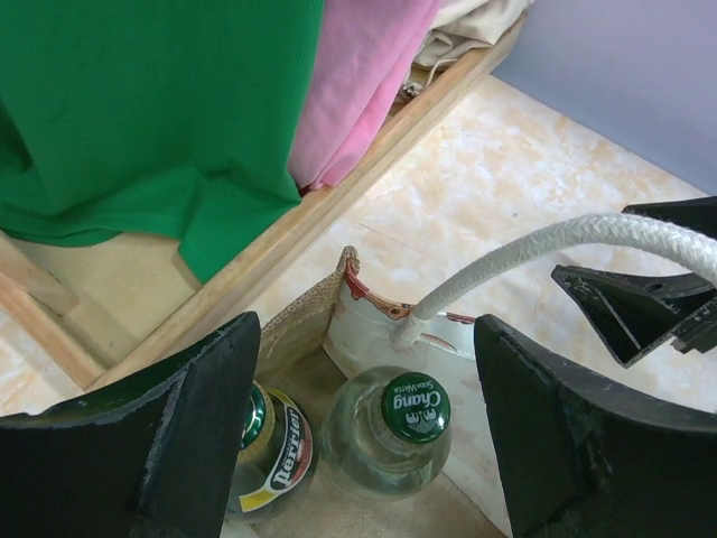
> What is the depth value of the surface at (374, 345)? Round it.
9in
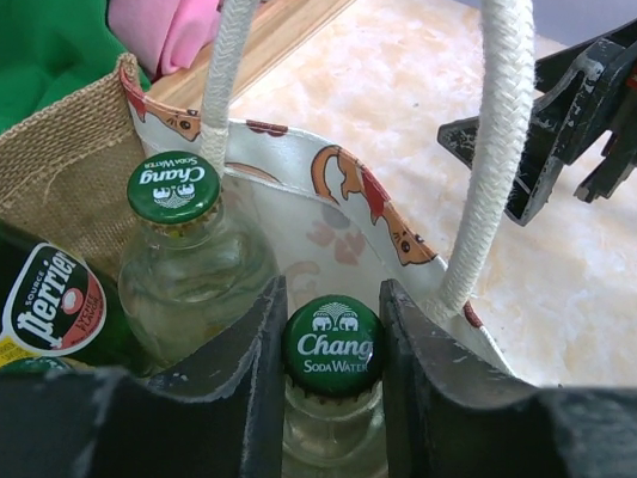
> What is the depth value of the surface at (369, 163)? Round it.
14in
